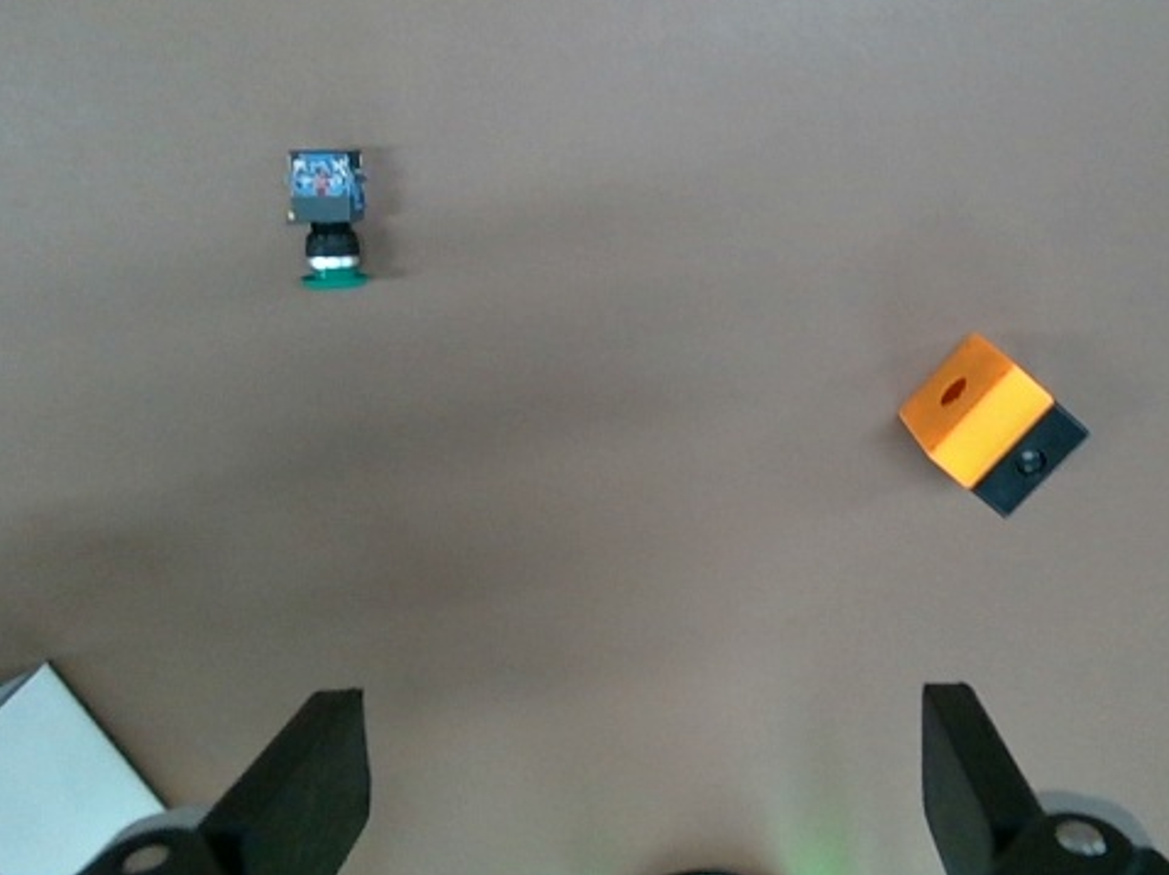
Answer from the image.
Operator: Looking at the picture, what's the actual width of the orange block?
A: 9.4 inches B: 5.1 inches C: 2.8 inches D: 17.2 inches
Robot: C
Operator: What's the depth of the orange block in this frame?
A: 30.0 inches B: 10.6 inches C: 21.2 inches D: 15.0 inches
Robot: C
